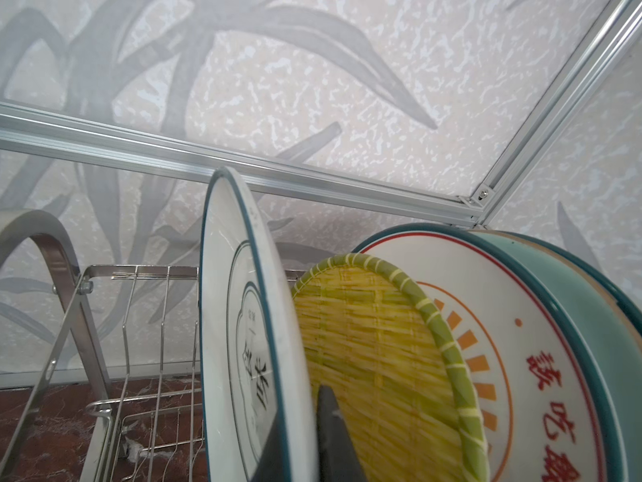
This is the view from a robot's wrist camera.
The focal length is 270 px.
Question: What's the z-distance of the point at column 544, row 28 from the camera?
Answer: 0.326 m.

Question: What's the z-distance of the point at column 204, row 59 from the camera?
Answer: 0.249 m.

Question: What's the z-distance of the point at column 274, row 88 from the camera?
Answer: 0.282 m.

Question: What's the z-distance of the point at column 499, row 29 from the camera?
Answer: 0.313 m.

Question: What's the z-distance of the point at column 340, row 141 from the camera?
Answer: 0.340 m.

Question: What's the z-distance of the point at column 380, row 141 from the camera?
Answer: 0.355 m.

